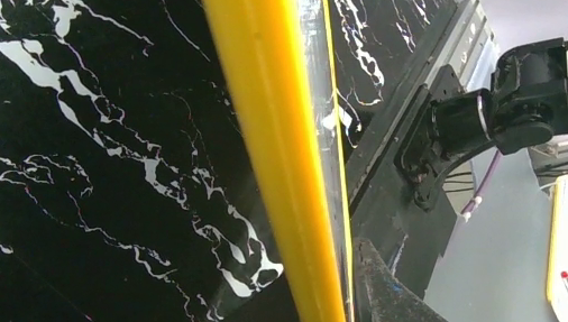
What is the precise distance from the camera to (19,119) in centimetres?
23.4

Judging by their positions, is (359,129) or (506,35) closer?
(359,129)

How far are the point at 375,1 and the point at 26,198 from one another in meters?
0.378

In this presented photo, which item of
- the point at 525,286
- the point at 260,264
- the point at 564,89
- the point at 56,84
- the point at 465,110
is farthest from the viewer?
the point at 525,286

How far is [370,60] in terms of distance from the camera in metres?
0.463

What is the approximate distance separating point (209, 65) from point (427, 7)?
0.369 m

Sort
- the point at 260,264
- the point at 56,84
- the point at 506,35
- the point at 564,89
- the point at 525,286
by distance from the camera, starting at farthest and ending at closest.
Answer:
the point at 506,35 → the point at 525,286 → the point at 564,89 → the point at 260,264 → the point at 56,84

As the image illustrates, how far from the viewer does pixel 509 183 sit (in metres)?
0.657

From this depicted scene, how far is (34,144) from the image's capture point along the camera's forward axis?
235 millimetres

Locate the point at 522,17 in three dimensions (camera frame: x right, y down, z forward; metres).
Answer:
(0.351, -0.212, 0.684)

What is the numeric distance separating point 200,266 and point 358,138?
194mm

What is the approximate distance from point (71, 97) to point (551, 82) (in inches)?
14.56

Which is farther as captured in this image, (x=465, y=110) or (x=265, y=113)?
(x=465, y=110)

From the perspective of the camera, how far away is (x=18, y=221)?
0.223 metres

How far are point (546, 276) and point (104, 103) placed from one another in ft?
2.257

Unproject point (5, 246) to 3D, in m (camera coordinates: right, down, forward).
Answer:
(-0.116, 0.036, 0.217)

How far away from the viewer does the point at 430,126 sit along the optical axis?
1.623 ft

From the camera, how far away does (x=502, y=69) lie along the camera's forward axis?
1.461 ft

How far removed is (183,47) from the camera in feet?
1.008

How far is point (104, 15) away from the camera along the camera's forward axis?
276 mm

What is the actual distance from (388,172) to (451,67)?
0.218 m

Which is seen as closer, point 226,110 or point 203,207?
point 203,207

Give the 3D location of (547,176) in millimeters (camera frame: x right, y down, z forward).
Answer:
(444, 25, 767)
